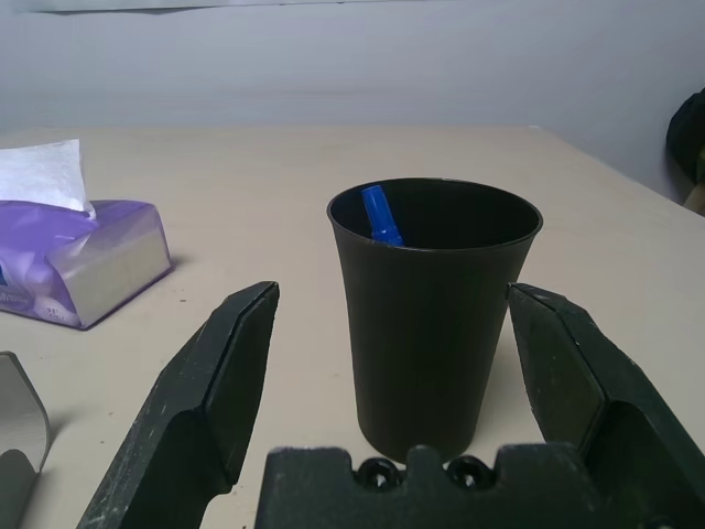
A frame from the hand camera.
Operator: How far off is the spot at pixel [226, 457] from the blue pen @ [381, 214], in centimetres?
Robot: 12.9cm
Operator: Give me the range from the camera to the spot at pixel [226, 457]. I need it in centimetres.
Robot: 8.4cm
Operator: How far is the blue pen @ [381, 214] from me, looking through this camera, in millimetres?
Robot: 192mm
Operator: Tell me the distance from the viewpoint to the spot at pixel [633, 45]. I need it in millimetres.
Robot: 1098mm
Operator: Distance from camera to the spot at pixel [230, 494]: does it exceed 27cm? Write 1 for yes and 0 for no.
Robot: 0
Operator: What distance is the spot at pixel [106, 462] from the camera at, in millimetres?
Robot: 211mm
